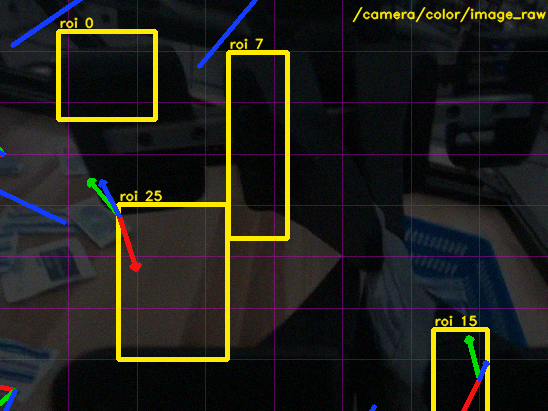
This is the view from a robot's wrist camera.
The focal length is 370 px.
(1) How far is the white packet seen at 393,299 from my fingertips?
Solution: Roughly 1.3 inches
